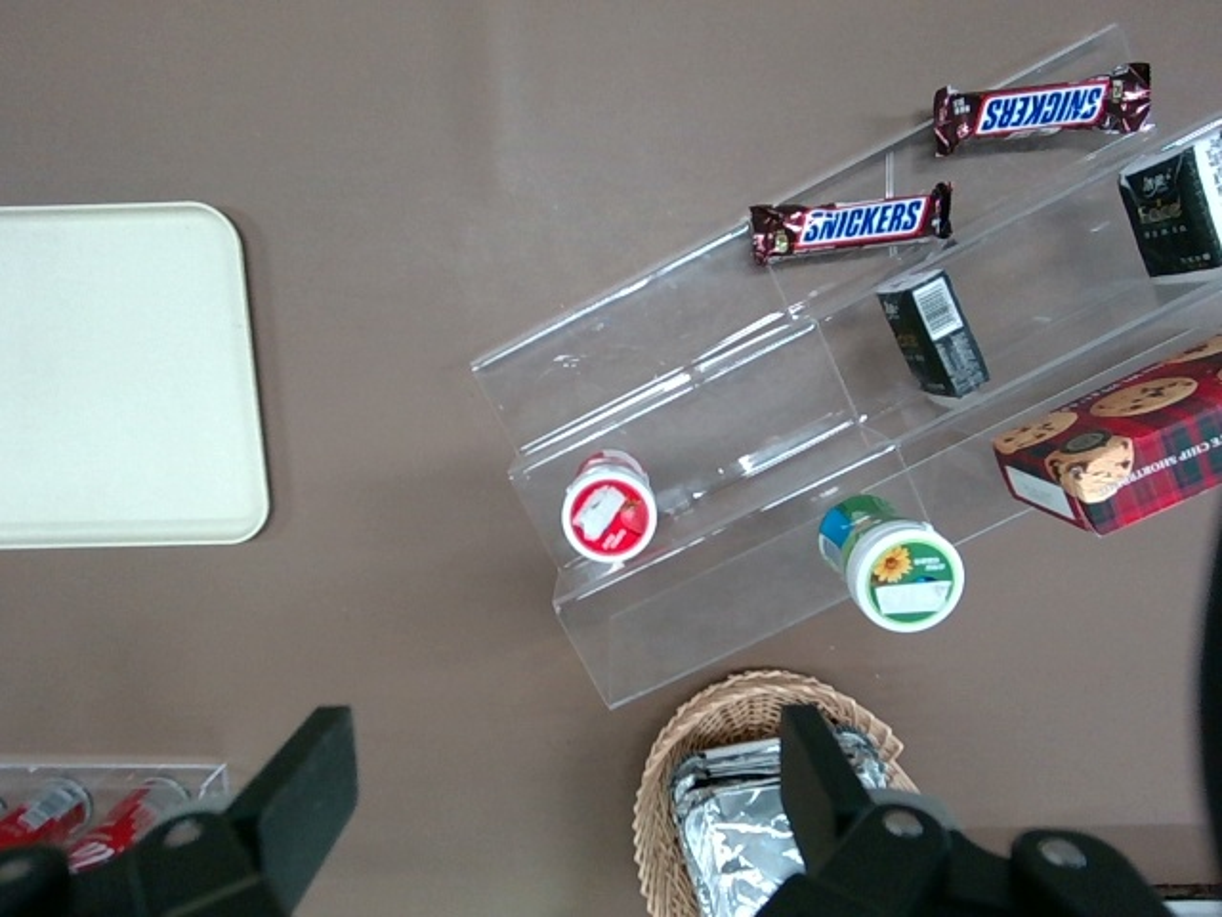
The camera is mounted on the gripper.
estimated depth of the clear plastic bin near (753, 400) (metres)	0.561
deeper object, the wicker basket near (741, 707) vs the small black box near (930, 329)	wicker basket
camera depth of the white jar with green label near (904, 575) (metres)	0.352
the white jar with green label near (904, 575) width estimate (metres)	0.047
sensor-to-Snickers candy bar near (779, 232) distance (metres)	0.506
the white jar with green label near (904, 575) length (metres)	0.082
